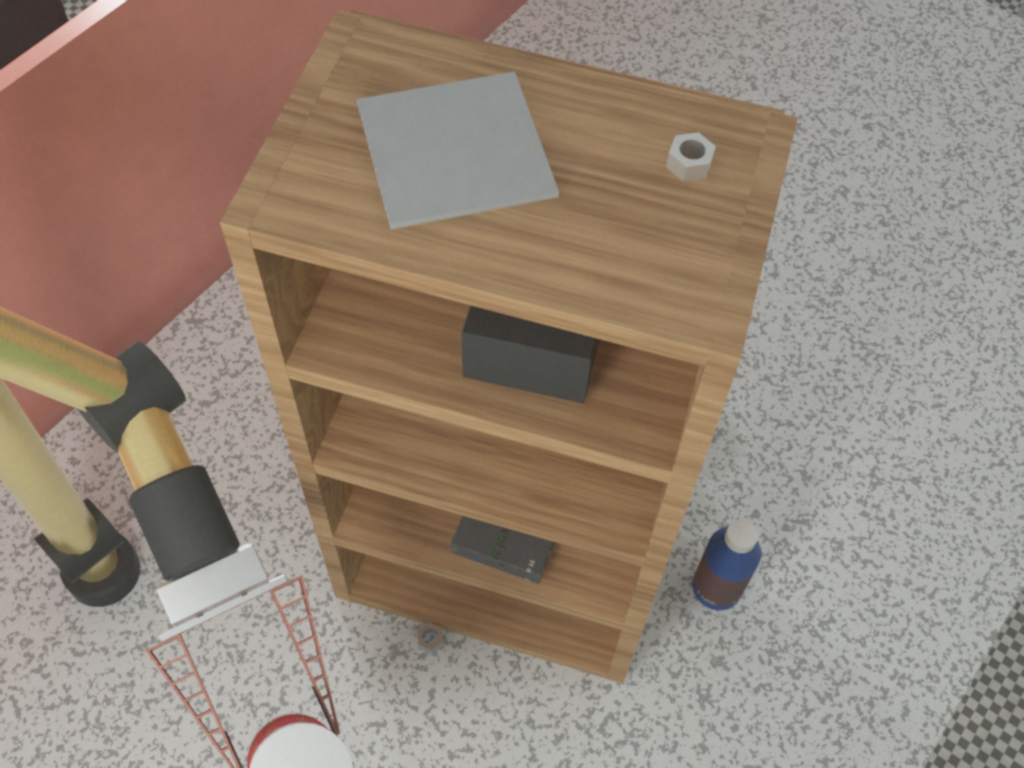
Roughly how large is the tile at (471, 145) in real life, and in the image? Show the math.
Actual size ≈ 10.4 cm
Endpoints: (373, 164), (536, 133)
Size in the image = √((536 - 373)² + (164 - 133)²) = 166 px
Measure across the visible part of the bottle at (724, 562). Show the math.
Actual size ≈ 5.1 cm
Endpoints: (704, 552), (751, 576)
Size in the image = √((751 - 704)² + (576 - 552)²) = 53 px
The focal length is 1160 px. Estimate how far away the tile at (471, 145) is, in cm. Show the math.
Depth = focal length × actual size / size in the image = 1160 × 10.4 / 166 = 72.7 cm
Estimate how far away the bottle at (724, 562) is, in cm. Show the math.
Depth = focal length × actual size / size in the image = 1160 × 5.1 / 53 = 111.6 cm
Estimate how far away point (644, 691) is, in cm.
118.5
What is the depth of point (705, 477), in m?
1.31
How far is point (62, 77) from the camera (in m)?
1.08
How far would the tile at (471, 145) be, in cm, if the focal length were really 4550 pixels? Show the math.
Depth = focal length × actual size / size in the image = 4550 × 10.4 / 166 = 285.1 cm
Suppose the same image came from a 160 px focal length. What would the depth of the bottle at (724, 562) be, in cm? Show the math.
Depth = focal length × actual size / size in the image = 160 × 5.1 / 53 = 15.4 cm
